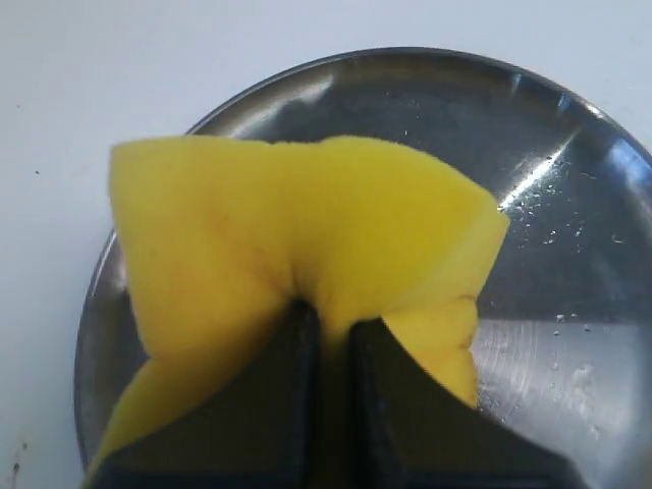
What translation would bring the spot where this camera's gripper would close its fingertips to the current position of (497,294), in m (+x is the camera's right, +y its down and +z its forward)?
(0.070, -0.004, 0.089)

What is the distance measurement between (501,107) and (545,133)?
0.02m

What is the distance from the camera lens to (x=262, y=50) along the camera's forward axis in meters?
0.29

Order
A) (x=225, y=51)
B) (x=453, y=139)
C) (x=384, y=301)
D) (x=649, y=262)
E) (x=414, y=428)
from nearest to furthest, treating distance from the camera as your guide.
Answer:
(x=414, y=428)
(x=384, y=301)
(x=649, y=262)
(x=453, y=139)
(x=225, y=51)

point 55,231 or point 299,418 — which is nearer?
point 299,418

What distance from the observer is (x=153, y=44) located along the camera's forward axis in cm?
31.0

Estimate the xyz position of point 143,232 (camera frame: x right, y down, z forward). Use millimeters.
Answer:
(-41, 2, 115)

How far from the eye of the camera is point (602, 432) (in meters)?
0.18

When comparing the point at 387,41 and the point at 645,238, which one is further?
the point at 387,41

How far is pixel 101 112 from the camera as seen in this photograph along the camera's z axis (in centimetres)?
29.8

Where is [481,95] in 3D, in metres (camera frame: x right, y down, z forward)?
(0.074, -0.061, 0.237)

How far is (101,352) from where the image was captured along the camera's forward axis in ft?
0.74

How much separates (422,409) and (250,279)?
2.03 inches

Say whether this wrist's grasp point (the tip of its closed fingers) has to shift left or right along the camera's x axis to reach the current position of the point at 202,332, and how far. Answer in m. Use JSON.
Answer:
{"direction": "left", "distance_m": 0.028}

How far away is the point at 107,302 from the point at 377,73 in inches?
6.67

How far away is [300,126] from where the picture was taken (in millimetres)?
256

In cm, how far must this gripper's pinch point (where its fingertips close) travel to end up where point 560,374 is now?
11.7

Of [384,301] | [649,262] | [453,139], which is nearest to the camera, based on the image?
[384,301]

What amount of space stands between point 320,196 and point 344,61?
0.533 feet

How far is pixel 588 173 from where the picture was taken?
0.714ft

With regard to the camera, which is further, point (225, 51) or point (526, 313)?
point (225, 51)

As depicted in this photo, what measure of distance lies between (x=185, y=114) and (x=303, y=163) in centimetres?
19.1

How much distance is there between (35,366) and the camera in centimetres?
24.5

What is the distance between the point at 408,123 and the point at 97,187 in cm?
17.1

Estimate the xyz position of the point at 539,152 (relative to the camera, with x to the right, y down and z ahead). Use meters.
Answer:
(0.096, -0.032, 0.226)

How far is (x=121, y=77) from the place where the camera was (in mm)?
305

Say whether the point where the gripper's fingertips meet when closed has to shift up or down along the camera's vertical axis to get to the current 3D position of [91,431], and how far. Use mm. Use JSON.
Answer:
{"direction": "down", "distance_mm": 55}
